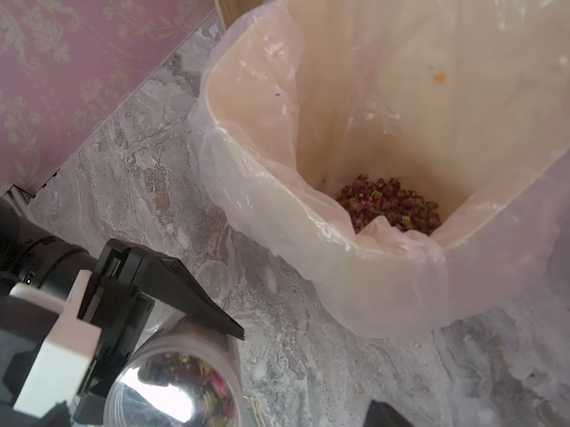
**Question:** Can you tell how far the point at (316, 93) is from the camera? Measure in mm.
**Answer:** Approx. 373 millimetres.

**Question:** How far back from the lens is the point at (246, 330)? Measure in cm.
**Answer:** Approx. 42.9 centimetres.

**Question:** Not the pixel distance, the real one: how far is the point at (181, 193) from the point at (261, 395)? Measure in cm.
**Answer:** Approx. 30.9 centimetres.

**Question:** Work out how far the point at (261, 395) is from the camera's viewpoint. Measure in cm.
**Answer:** Approx. 39.9 centimetres.

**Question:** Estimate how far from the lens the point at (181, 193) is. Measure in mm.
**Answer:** Approx. 526 millimetres.

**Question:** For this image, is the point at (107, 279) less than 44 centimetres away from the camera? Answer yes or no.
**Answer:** Yes.

